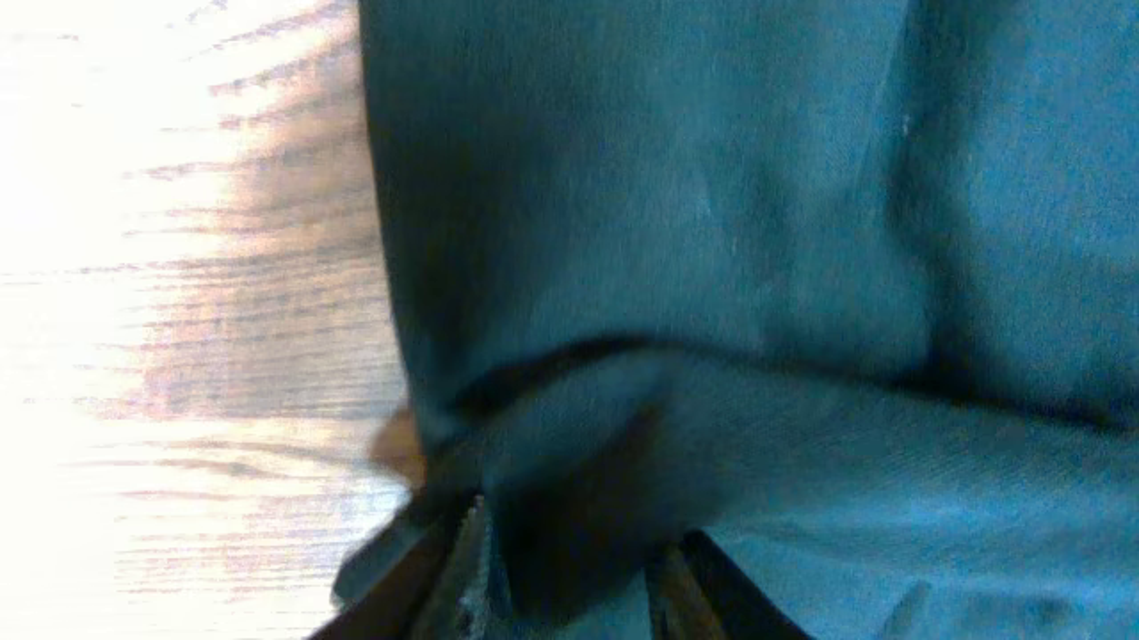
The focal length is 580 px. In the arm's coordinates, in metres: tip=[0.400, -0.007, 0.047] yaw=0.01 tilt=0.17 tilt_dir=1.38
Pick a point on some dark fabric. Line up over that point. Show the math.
Dark fabric: pixel (760, 212)
Where the gripper would land: (562, 437)
Gap right in the picture ≈ 0.043 m
Gap up in the picture ≈ 0.047 m
Picture right, in the arm's axes = (cos(yaw), sin(yaw)) = (cos(0.01), sin(0.01)) = (1.000, 0.010)
Picture up, in the arm's axes = (-sin(yaw), cos(yaw)) = (-0.010, 1.000)
Move = gap right × picture right + gap up × picture up = 0.043 × (1.000, 0.010) + 0.047 × (-0.010, 1.000) = (0.043, 0.047) m
Goal = tip + move = (0.400, -0.007) + (0.043, 0.047) = (0.443, 0.040) m
Distance to move = √(0.043² + 0.047²) = 0.064 m
Lined up already (within 0.02 m)? 0.064 ≥ 0.02, so no
